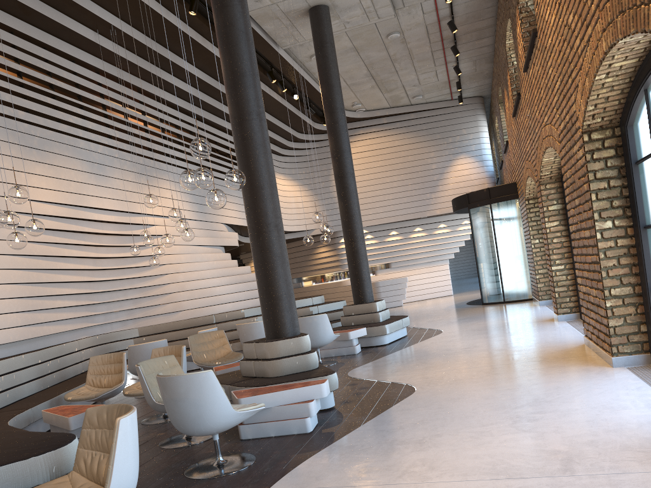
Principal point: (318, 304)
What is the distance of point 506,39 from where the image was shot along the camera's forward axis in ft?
35.3

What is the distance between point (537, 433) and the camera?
3.75m

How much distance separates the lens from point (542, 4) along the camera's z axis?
20.4 ft

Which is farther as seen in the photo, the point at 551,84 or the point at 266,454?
the point at 551,84

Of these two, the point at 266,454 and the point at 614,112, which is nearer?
the point at 266,454

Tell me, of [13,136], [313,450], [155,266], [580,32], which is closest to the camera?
[313,450]

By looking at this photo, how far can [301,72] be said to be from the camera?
1278 centimetres

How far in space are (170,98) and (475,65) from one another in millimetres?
8133

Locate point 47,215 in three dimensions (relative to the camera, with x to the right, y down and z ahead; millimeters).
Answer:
(-3744, -1226, 7726)

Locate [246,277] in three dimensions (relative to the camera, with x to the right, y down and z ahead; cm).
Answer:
(-152, -58, 1186)

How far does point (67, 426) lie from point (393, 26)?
33.1ft

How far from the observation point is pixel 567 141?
5977 mm

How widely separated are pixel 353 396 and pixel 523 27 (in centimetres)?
625

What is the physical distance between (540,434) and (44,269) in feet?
22.4

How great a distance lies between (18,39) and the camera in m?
7.68

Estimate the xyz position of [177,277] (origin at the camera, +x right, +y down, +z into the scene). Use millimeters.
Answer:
(-2669, -515, 10587)

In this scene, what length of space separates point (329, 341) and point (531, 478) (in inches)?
207

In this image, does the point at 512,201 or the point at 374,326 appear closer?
the point at 374,326

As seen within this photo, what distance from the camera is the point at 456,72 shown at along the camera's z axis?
1407cm

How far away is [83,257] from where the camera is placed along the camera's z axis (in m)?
8.76

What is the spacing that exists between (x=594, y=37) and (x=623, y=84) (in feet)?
1.81

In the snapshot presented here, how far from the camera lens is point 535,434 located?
3732 mm

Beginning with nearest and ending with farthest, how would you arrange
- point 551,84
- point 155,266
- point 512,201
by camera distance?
1. point 551,84
2. point 155,266
3. point 512,201
